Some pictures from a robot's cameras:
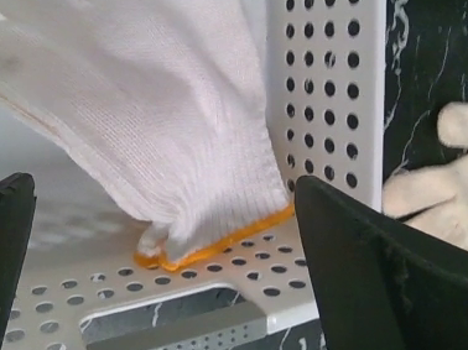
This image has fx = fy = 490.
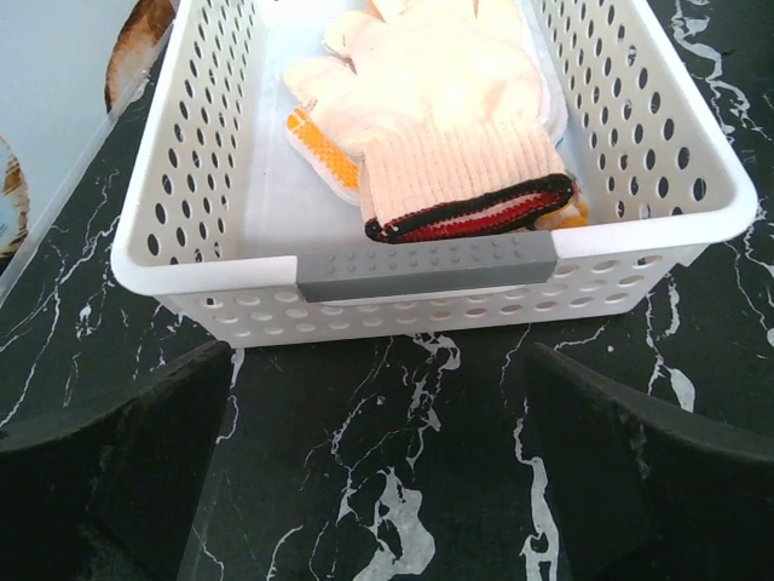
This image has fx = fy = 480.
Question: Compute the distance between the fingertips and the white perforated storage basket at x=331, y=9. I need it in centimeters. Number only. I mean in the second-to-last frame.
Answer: 14.5

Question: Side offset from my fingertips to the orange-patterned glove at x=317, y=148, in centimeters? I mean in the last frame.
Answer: left by 3.4

